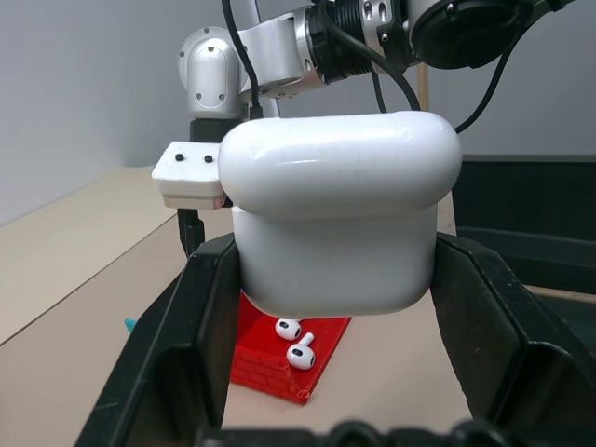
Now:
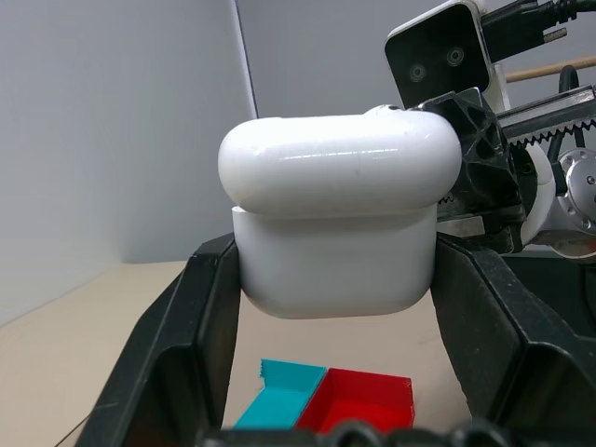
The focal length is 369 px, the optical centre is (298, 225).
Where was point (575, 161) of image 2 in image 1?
out of view
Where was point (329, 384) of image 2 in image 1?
hidden
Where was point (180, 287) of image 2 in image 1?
on the gripper
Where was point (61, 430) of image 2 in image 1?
[59, 293]
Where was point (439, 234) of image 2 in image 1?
on the gripper
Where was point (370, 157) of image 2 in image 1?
moved
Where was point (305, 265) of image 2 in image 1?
moved
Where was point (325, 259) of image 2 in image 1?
moved
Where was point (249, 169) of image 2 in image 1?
moved
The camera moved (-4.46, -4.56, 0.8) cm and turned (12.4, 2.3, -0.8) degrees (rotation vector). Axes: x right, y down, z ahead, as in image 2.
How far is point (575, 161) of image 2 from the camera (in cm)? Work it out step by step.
In image 1: out of view, so can't triangulate
Depth by eye ≈ 22.4 cm
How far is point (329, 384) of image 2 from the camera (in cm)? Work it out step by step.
In image 1: hidden, so can't triangulate
Depth by eye ≈ 31.1 cm
